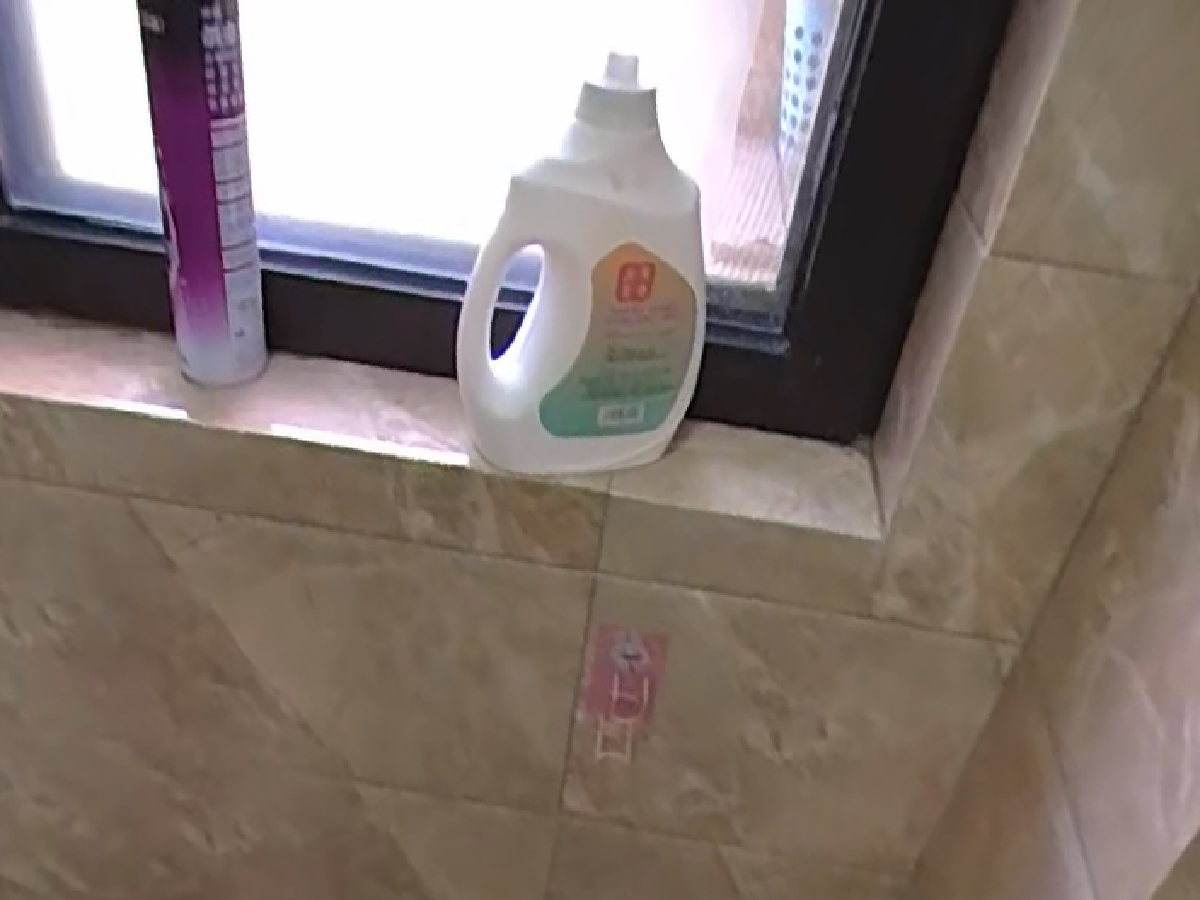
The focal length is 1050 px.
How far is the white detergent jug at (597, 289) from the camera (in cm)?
73.5
